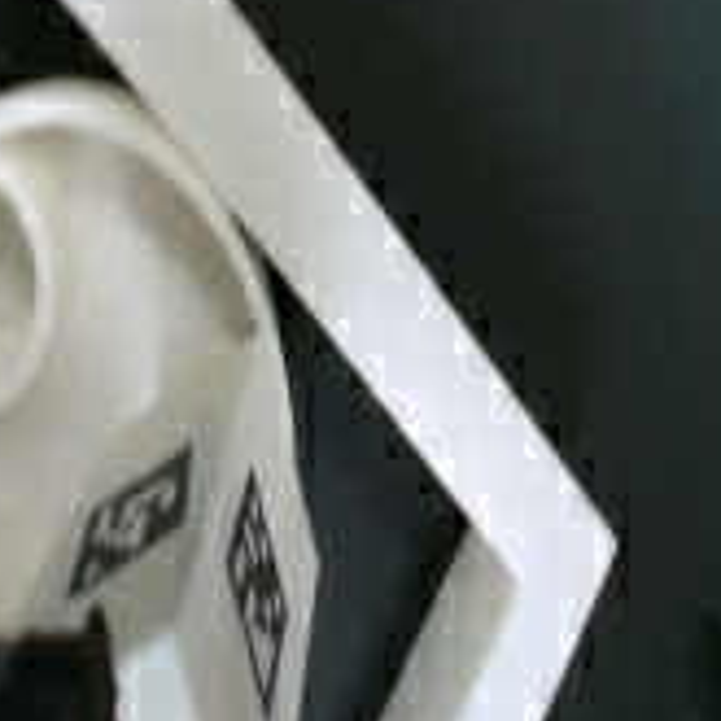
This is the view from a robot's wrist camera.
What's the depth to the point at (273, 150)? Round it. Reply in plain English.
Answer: Roughly 0.15 m from the viewpoint.
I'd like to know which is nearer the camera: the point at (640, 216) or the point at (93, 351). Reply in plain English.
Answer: The point at (93, 351), by the look of it.
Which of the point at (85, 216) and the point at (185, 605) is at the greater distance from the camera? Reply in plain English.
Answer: I think the point at (85, 216).
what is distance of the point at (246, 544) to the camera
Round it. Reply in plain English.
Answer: I'd say 0.12 m.
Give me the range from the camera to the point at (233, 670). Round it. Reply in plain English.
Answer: Around 0.11 m.
